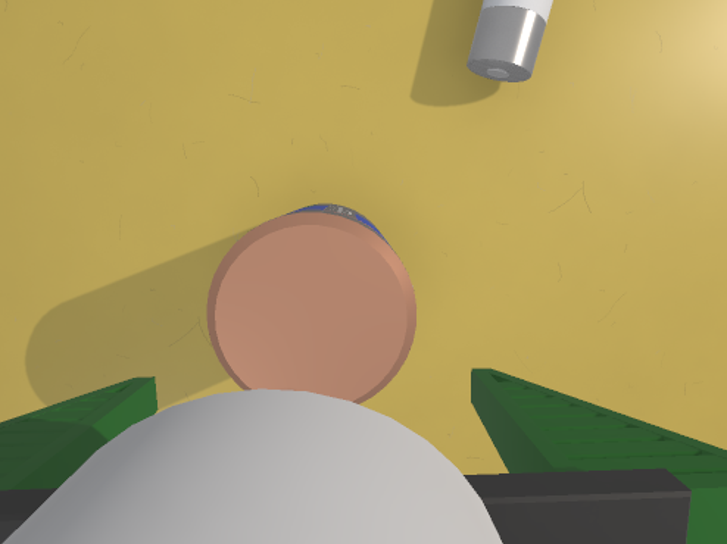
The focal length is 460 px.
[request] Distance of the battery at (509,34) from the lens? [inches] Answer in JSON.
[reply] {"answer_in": 8.6}
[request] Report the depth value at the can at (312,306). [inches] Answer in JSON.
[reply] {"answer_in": 6.2}
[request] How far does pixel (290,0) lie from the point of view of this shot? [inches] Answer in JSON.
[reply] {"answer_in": 9.5}
